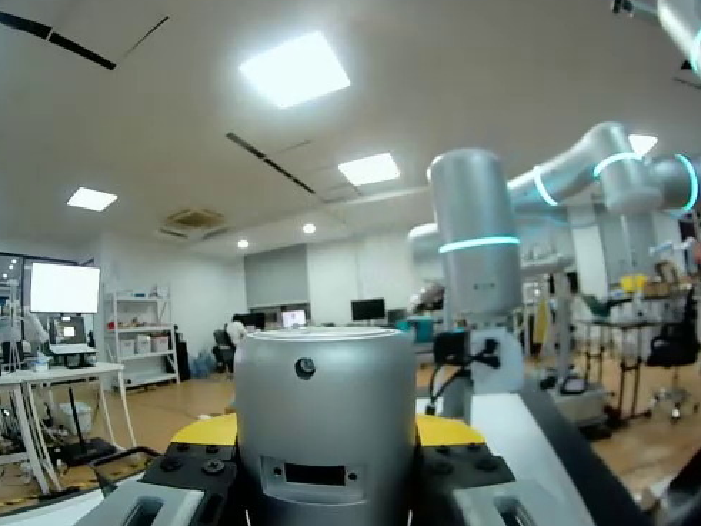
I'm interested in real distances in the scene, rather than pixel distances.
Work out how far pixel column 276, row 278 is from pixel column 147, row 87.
about 4.33 meters

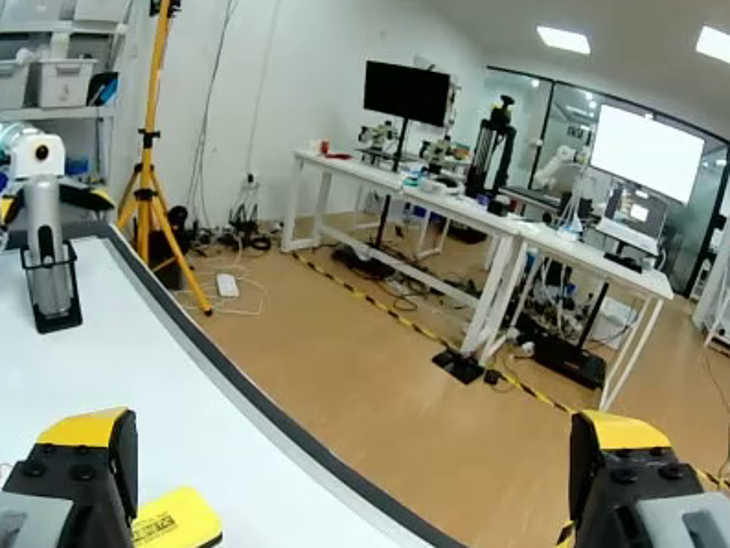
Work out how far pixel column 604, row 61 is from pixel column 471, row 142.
about 2.47 meters

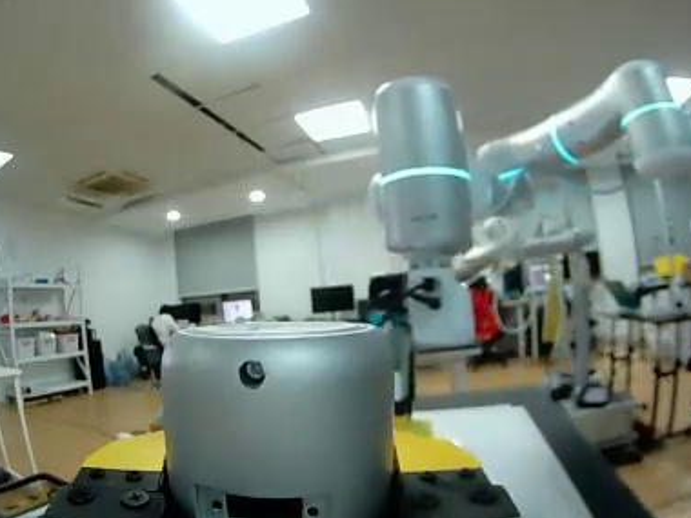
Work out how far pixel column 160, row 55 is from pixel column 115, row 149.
about 1.49 meters

